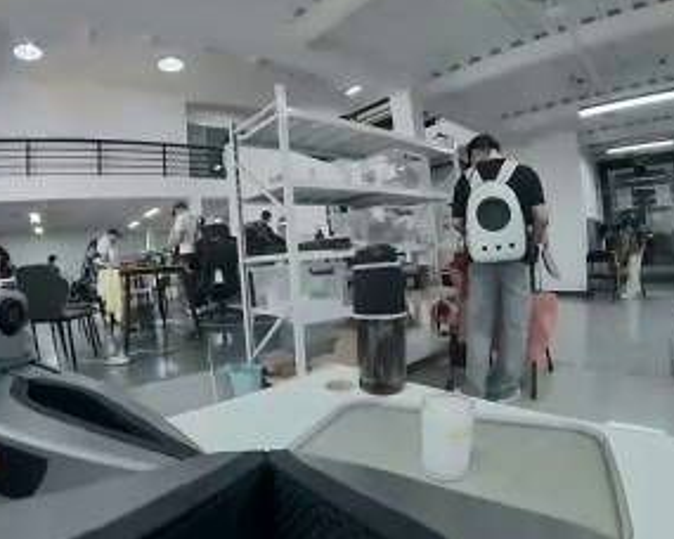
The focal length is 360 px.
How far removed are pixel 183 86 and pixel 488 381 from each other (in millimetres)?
8553

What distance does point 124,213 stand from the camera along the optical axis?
734.8cm

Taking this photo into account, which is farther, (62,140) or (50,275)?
(62,140)

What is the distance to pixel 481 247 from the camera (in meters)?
1.944

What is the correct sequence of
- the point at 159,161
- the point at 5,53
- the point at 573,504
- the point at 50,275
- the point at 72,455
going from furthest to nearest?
the point at 159,161
the point at 5,53
the point at 50,275
the point at 573,504
the point at 72,455

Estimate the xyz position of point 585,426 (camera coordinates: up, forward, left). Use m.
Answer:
(-0.204, 0.423, -0.339)

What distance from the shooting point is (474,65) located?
3.615 metres

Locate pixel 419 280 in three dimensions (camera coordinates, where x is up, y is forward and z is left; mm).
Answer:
(-92, 3164, -730)

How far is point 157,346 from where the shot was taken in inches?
120.30

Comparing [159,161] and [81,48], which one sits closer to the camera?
[81,48]

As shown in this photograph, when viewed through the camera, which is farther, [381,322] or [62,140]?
[62,140]

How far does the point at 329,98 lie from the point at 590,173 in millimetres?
5353

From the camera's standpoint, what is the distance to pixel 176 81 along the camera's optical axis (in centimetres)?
716.3

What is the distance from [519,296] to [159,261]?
9.473 ft

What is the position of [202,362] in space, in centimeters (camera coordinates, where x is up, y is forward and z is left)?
(-73.6, 259.5, 103.7)

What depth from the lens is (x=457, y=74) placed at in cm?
377.7

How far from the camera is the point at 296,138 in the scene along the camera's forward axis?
251.6 cm

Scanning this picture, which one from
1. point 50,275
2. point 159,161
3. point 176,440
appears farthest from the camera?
point 159,161

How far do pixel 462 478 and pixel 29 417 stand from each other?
15.87 inches

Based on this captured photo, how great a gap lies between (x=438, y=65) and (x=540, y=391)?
10.997 feet

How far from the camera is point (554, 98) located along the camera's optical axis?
4577 millimetres

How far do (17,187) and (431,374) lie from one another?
26.399 feet

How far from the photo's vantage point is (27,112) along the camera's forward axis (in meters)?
5.361
